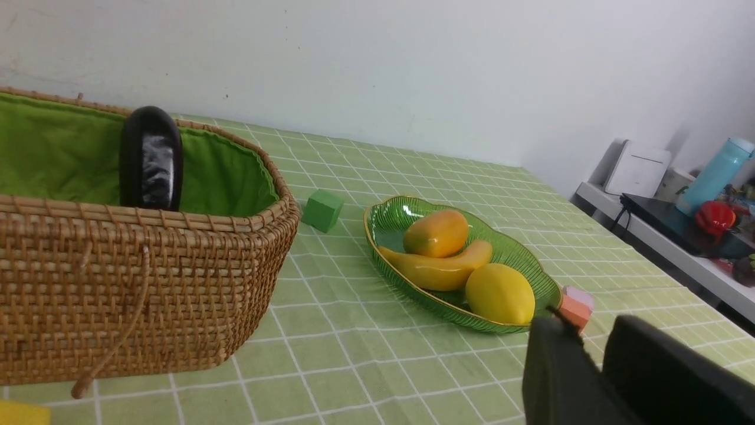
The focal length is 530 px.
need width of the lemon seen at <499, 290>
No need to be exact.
It's about 7 cm across.

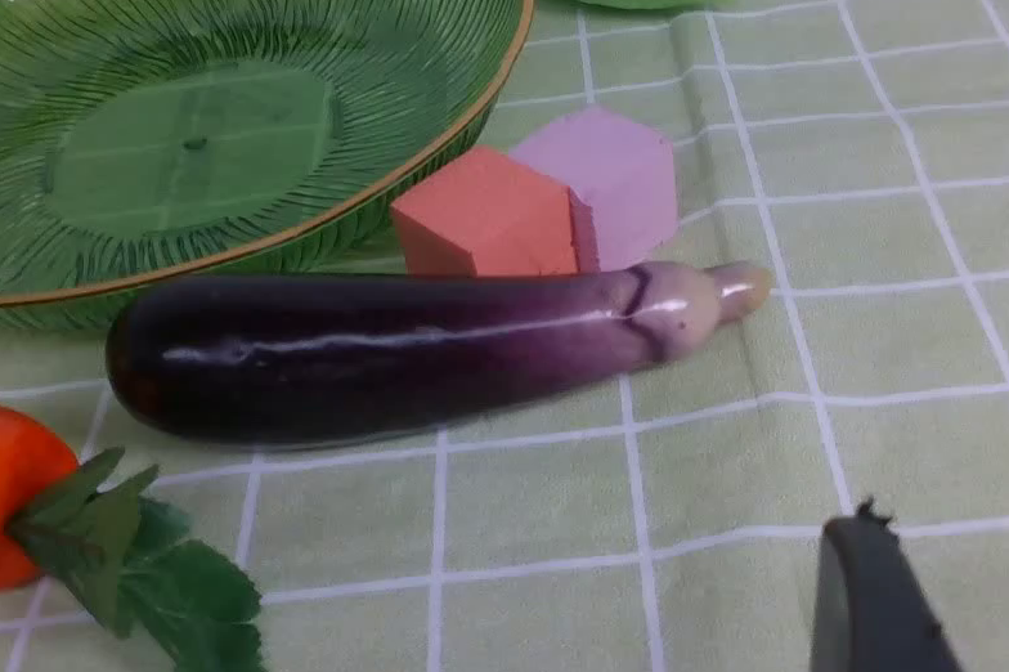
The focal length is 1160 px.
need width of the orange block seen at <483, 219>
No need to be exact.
It's about 5 cm across.

